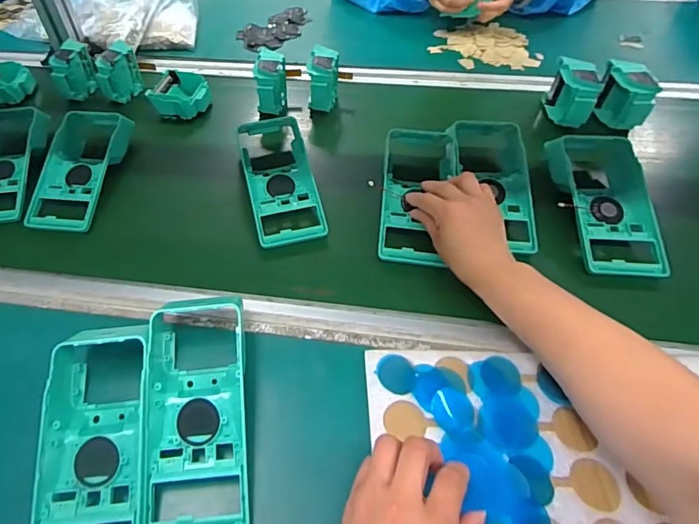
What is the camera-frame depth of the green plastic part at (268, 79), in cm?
68.4
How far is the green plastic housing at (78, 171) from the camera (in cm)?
60.6
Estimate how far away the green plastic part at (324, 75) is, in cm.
68.6
